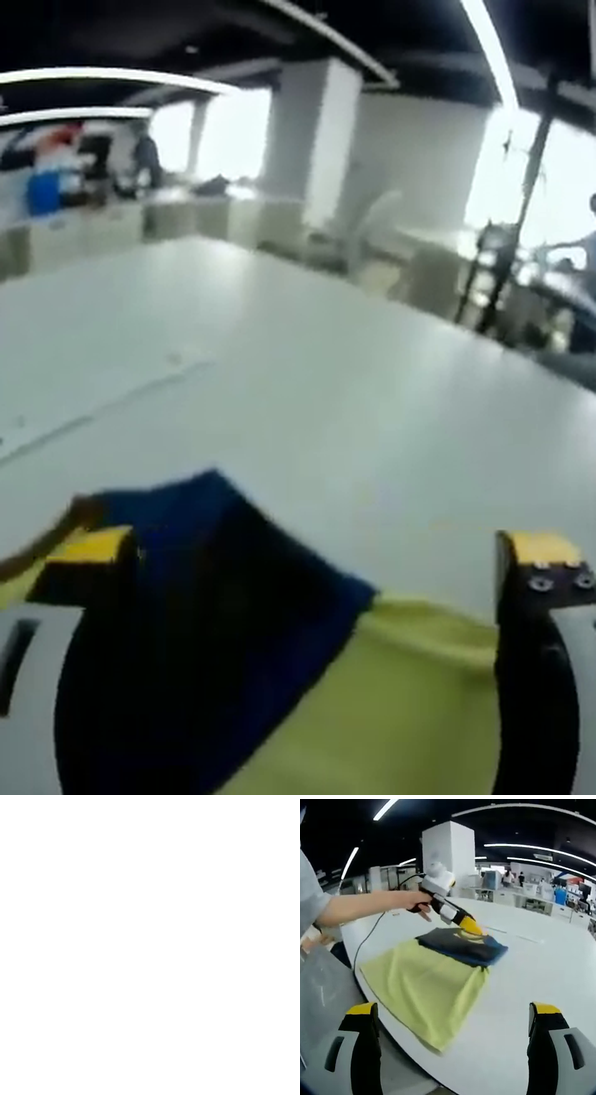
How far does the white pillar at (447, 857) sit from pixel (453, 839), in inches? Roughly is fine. about 21 inches
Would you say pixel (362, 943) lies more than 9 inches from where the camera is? yes
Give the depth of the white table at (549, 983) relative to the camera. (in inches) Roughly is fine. about 11 inches
